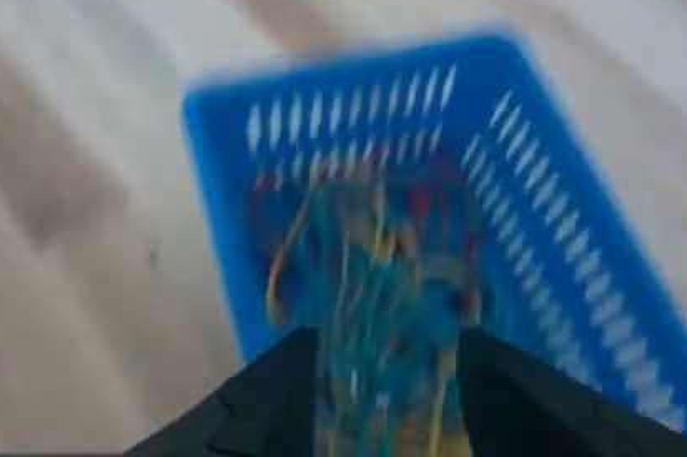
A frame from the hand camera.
Figure out the three-component gripper-frame offset to the blue basket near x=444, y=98.

The blue basket is 1.1 inches to the right, 1.6 inches up and 4.3 inches forward.

